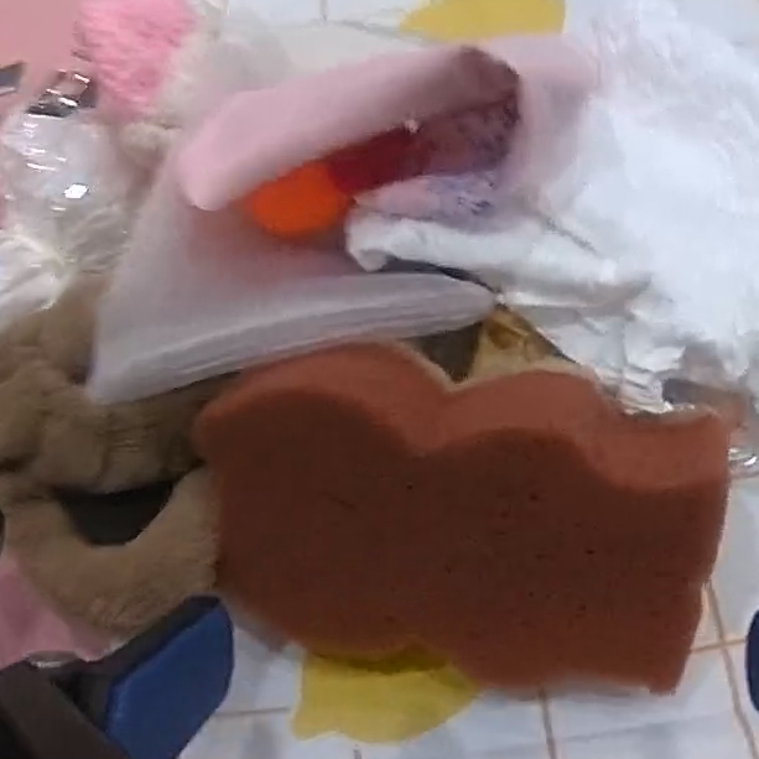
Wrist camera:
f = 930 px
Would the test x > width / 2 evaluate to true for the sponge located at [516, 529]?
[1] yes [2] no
[1]
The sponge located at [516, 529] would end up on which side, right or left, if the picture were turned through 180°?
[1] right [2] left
[2]
